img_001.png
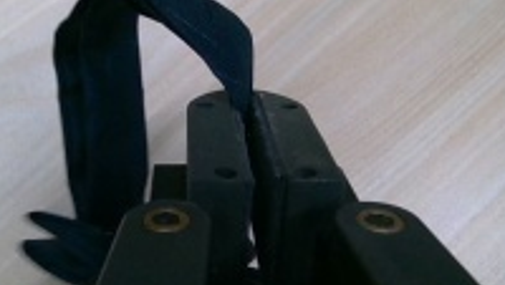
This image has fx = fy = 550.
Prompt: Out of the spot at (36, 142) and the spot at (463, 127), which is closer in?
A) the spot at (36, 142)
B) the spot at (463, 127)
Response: A) the spot at (36, 142)

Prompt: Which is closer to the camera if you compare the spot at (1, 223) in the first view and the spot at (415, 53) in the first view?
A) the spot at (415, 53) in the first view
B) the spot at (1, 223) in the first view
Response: B) the spot at (1, 223) in the first view

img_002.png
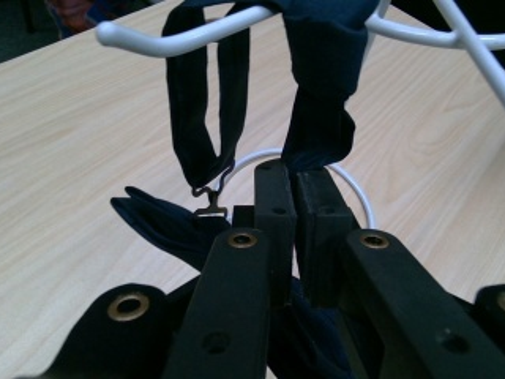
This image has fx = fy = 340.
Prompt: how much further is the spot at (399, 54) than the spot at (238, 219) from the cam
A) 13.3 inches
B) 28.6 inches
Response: A) 13.3 inches

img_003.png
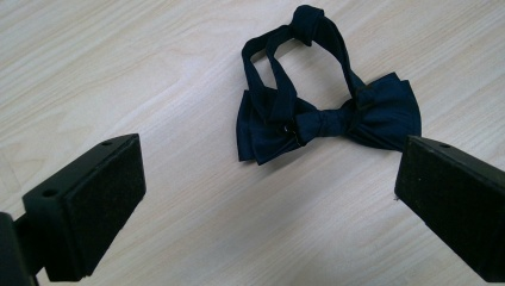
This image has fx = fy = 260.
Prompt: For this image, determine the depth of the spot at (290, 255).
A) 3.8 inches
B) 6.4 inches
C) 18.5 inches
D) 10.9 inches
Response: B) 6.4 inches

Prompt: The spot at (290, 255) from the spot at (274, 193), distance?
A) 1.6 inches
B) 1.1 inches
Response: A) 1.6 inches

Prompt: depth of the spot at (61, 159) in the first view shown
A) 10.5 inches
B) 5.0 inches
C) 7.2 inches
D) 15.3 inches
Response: C) 7.2 inches

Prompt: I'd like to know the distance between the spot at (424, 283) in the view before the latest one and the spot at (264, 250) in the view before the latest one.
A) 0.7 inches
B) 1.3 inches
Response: B) 1.3 inches

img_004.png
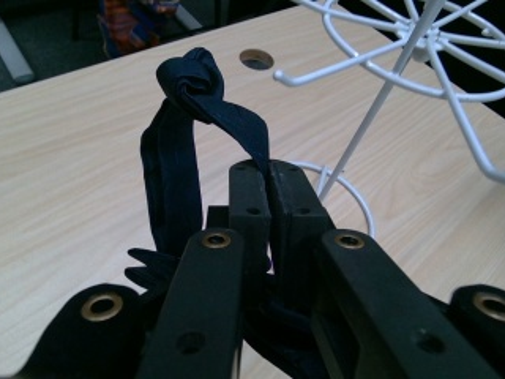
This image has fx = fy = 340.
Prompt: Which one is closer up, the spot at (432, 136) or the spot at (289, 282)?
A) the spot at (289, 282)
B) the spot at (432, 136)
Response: A) the spot at (289, 282)

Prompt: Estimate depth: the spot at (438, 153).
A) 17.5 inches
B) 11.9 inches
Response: A) 17.5 inches

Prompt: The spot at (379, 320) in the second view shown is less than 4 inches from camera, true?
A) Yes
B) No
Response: A) Yes

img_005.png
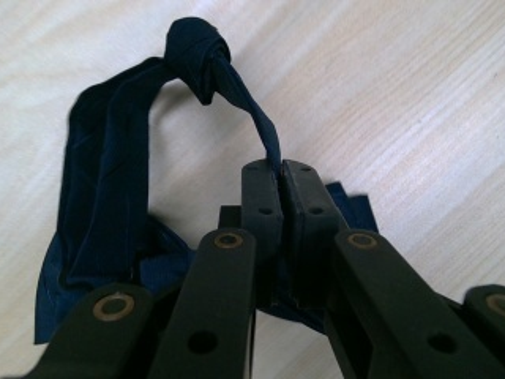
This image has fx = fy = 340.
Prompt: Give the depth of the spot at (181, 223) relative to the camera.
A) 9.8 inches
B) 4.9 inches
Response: B) 4.9 inches

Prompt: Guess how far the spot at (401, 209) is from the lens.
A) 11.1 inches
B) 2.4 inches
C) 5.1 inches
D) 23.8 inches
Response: C) 5.1 inches

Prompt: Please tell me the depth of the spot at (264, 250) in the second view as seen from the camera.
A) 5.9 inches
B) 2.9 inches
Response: B) 2.9 inches

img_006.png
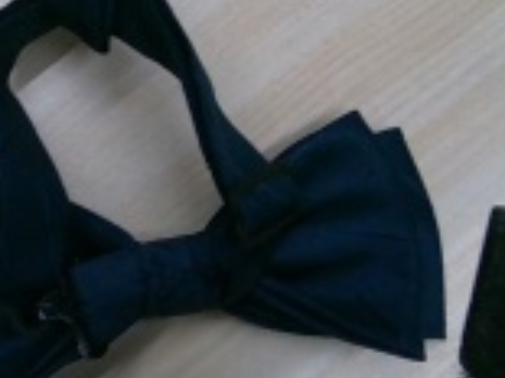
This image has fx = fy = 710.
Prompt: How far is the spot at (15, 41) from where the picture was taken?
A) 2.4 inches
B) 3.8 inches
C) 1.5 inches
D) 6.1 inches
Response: D) 6.1 inches

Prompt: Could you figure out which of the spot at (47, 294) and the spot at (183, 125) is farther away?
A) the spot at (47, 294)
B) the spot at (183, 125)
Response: B) the spot at (183, 125)

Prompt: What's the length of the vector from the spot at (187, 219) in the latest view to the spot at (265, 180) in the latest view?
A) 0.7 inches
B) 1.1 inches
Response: B) 1.1 inches

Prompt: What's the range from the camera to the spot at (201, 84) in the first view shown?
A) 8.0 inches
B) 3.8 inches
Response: A) 8.0 inches

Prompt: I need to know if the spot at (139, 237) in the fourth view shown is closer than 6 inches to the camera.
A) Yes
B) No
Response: B) No

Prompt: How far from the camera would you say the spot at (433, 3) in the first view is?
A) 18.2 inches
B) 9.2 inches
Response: B) 9.2 inches

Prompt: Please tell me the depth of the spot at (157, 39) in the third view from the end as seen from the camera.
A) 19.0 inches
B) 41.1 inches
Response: B) 41.1 inches

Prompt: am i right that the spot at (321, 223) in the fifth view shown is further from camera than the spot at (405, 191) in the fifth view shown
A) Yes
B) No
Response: B) No

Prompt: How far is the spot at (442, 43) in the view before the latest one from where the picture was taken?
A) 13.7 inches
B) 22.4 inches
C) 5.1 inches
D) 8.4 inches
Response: C) 5.1 inches

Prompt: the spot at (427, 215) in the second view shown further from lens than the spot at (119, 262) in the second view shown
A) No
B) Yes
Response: B) Yes

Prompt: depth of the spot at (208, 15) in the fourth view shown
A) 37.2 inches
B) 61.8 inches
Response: B) 61.8 inches

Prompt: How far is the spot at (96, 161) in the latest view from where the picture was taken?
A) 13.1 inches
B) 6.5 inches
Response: B) 6.5 inches

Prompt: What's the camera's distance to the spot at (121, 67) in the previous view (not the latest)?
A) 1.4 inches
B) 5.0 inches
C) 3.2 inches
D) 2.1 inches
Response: B) 5.0 inches

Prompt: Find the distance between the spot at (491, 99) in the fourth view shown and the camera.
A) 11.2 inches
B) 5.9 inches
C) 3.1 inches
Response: B) 5.9 inches

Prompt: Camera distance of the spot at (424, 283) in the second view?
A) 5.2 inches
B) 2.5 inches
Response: B) 2.5 inches

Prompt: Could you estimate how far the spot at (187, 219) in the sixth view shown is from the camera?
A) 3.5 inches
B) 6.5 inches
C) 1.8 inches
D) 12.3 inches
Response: B) 6.5 inches

